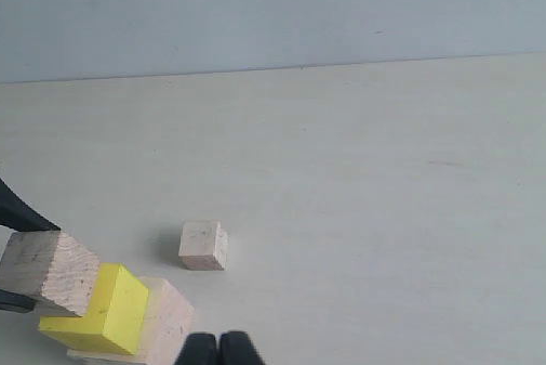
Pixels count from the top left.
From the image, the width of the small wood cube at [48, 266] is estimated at 2.7in.
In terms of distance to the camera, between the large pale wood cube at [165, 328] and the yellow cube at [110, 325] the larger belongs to the large pale wood cube.
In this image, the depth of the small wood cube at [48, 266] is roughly 14.7in.
